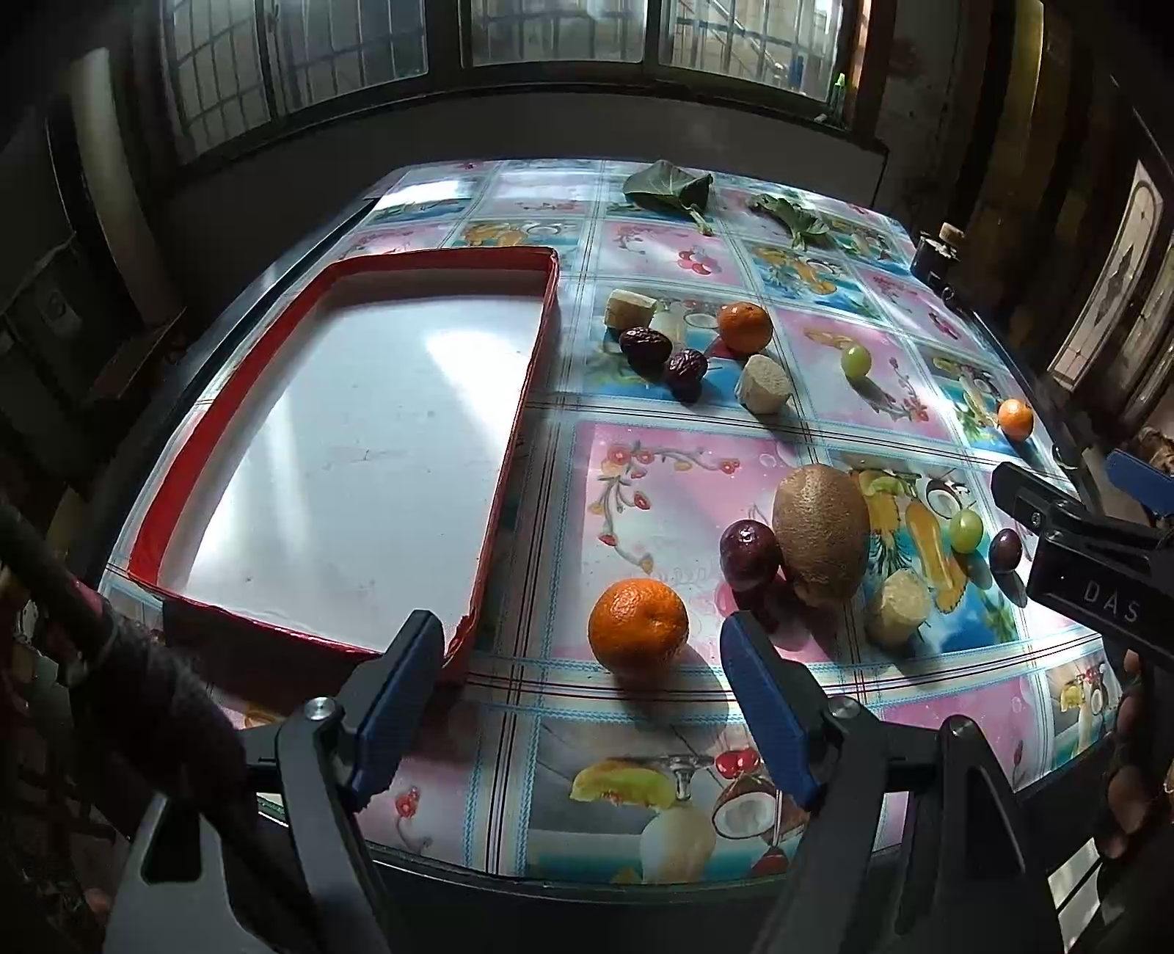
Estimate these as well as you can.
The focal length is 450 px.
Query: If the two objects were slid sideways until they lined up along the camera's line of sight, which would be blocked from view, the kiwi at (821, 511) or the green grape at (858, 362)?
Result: The green grape.
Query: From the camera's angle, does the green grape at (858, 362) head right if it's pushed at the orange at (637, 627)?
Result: No.
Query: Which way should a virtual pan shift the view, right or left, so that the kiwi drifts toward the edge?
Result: Left.
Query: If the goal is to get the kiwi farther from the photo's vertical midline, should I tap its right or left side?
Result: Left.
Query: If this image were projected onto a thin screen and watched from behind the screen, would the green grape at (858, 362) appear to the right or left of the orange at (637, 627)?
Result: Left.
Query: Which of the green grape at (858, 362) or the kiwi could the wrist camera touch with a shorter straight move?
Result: The kiwi.
